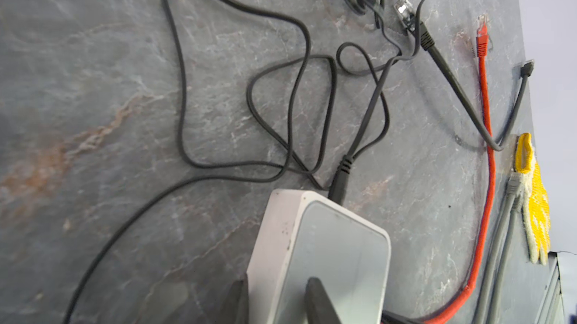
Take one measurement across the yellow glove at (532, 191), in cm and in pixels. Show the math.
True size ≈ 22.5 cm
Edges: (523, 133), (544, 264)
Size in the image = √((544 − 523)² + (264 − 133)²) = 133 px
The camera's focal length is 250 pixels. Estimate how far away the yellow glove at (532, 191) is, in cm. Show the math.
Depth = focal length × true size ÷ size in the image = 250 × 22.5 ÷ 133 = 42.3 cm
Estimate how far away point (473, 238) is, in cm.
25.6
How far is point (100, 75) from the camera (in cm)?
8.1
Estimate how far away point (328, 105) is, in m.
0.140
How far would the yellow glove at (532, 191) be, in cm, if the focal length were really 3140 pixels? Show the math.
Depth = focal length × true size ÷ size in the image = 3140 × 22.5 ÷ 133 = 531.2 cm
